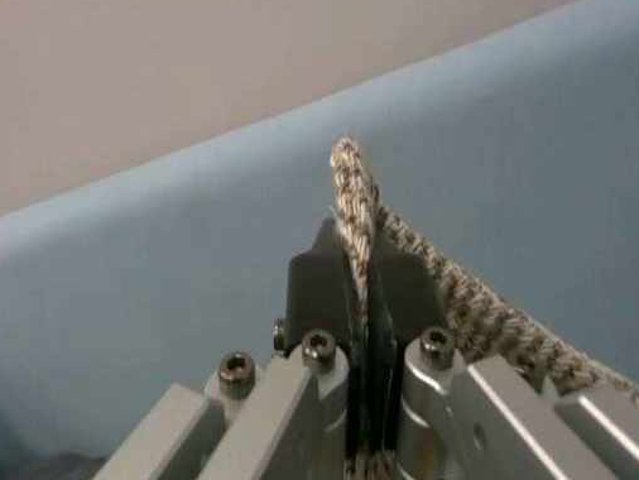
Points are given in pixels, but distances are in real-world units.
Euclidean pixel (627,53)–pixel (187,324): 60.5 cm
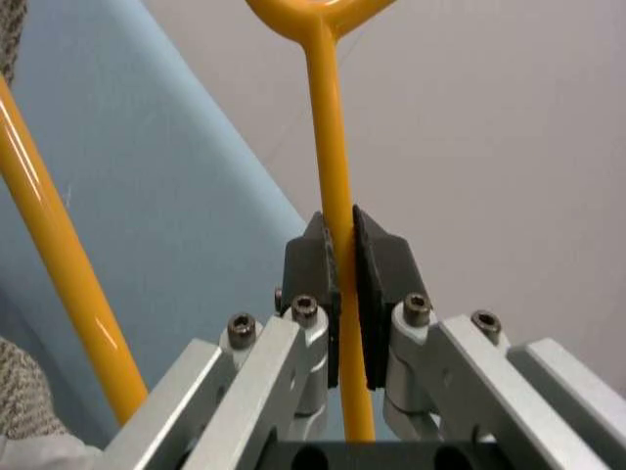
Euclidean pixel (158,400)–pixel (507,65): 72.4 cm
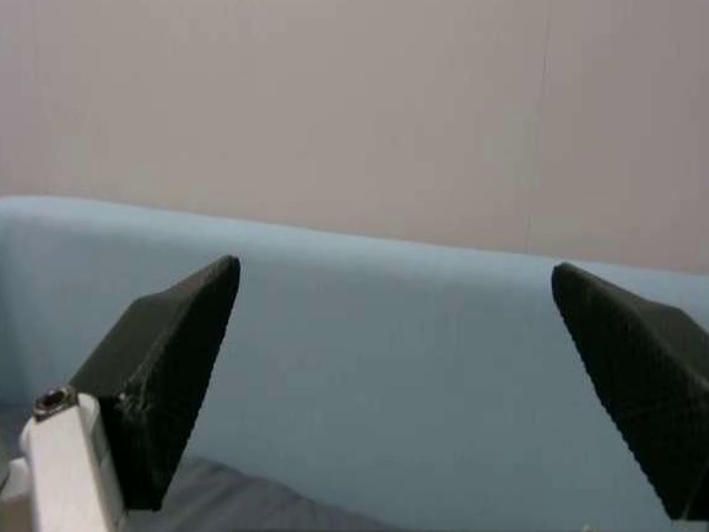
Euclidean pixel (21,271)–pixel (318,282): 39.9 cm
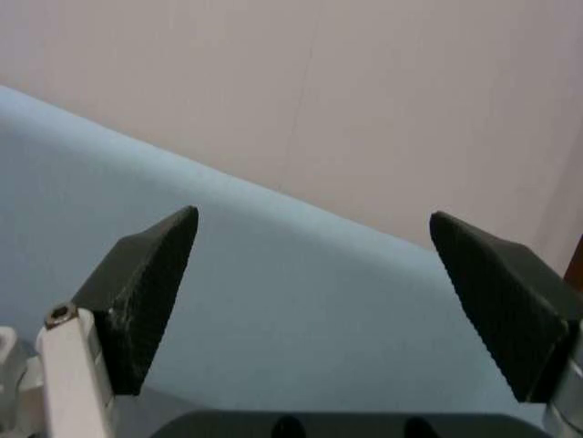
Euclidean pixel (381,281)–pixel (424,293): 4.5 cm
